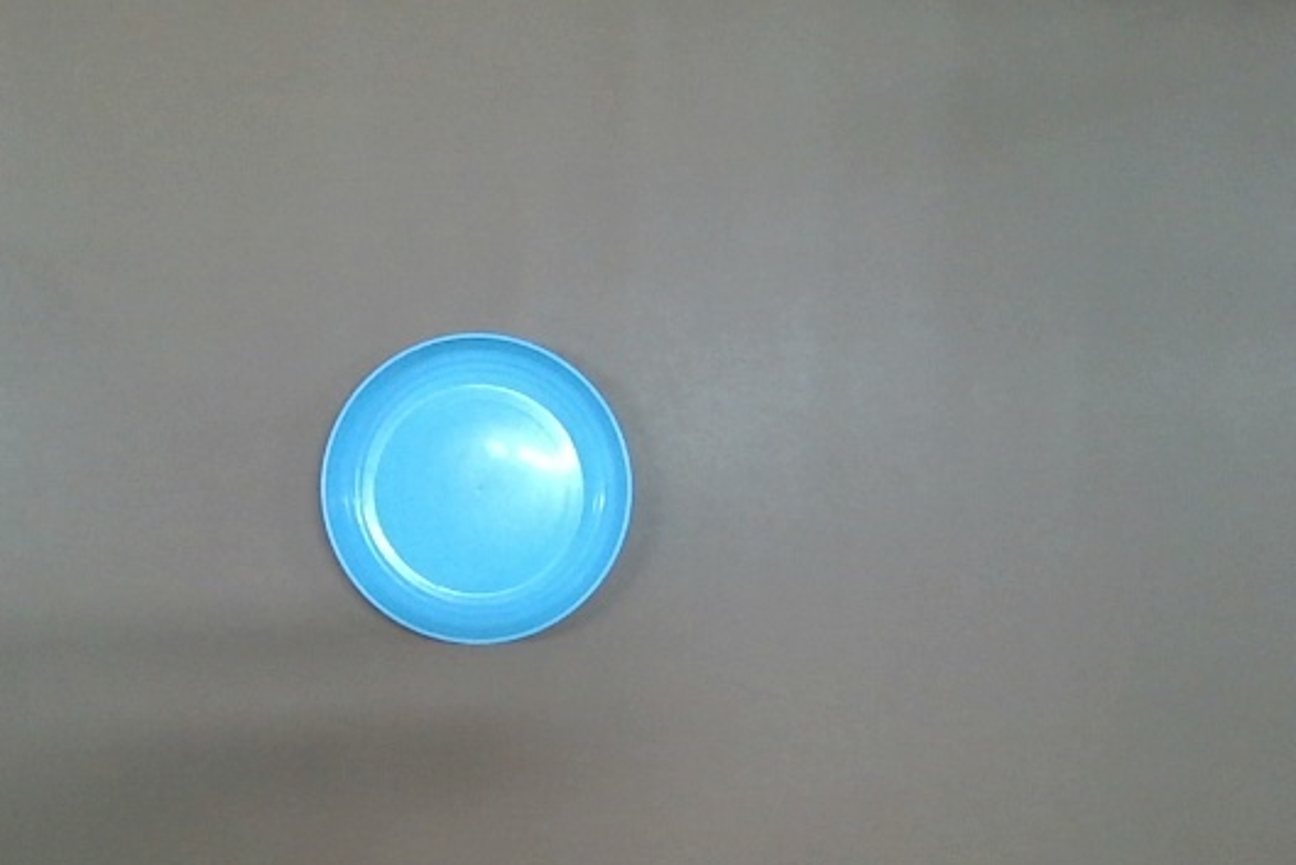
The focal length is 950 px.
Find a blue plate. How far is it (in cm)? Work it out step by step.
Location: (478, 474)
Opposite edges: (476, 334), (476, 643)
Span in pixels = 643 − 334 = 309 px
Real span ≈ 19.7 cm
Distance from the camera = focal length × real span / span in pixels = 950 × 19.7 / 309 = 60.6 cm
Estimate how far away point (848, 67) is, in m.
0.615
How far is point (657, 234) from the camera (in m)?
0.621
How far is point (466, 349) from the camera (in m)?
0.607
